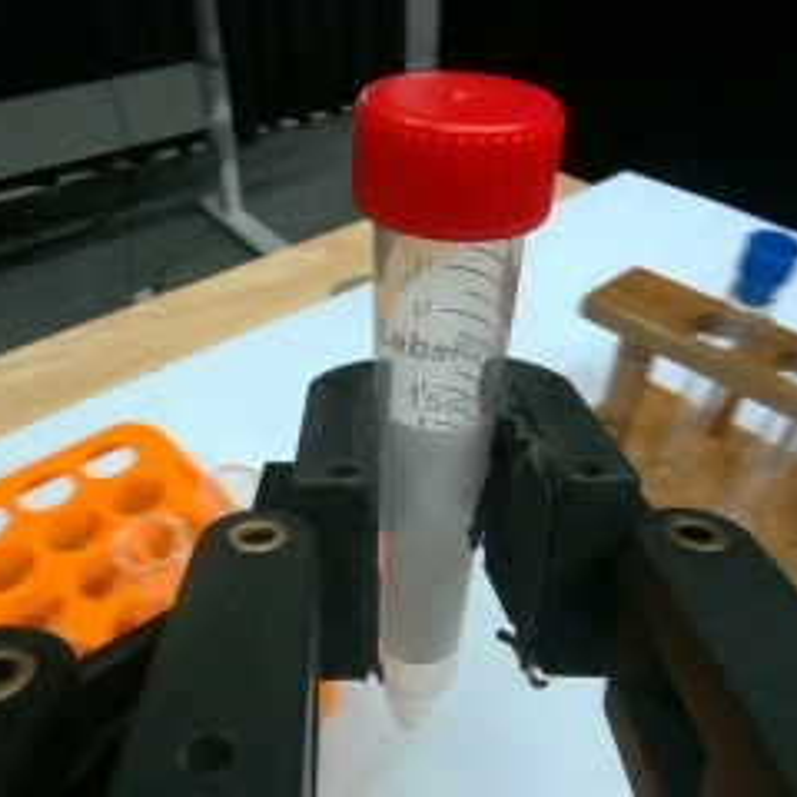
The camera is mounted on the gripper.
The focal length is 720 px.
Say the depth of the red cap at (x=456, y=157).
About 2.6 in
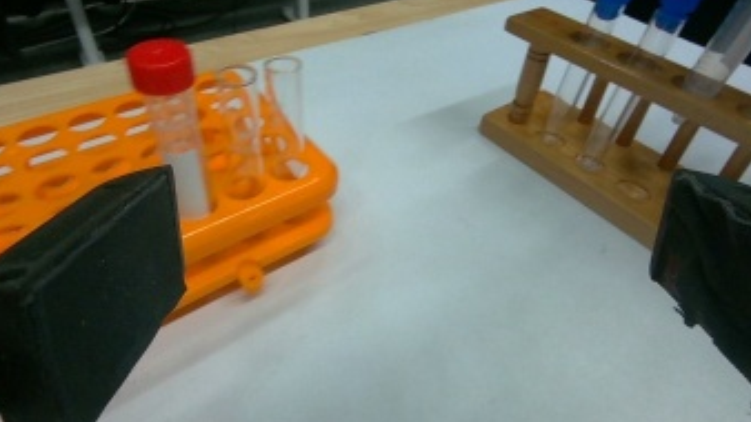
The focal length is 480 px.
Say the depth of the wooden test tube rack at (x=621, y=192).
About 11.0 in
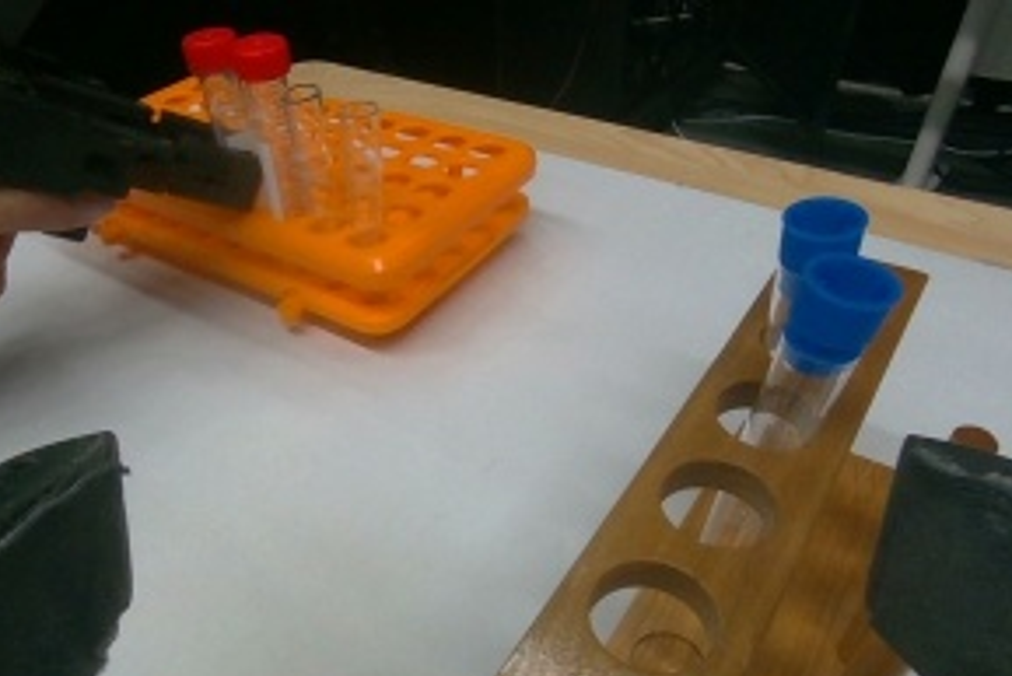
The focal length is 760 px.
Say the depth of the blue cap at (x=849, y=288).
About 5.5 in
